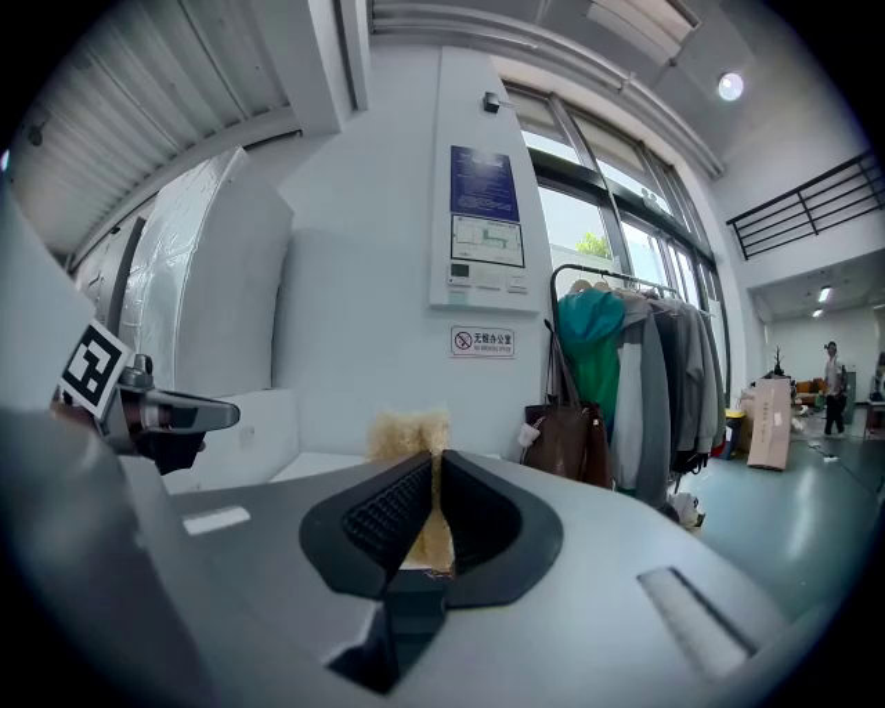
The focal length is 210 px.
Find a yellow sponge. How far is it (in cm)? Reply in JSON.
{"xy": [408, 434], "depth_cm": 12.2}
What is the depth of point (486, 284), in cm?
73.9
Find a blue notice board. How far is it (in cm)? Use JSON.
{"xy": [483, 185], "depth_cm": 78.2}
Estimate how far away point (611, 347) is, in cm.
64.0
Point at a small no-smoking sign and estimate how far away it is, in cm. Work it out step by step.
Position in the image: (481, 343)
Endpoints: (451, 341), (513, 343)
Span in the image = √((513 - 451)² + (343 - 341)²) = 62 px
True span ≈ 24.2 cm
Depth = focal length × true span / span in the image = 210 × 24.2 / 62 = 82.0 cm
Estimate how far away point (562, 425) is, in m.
0.536
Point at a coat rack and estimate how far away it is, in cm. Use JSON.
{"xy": [614, 372], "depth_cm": 62.4}
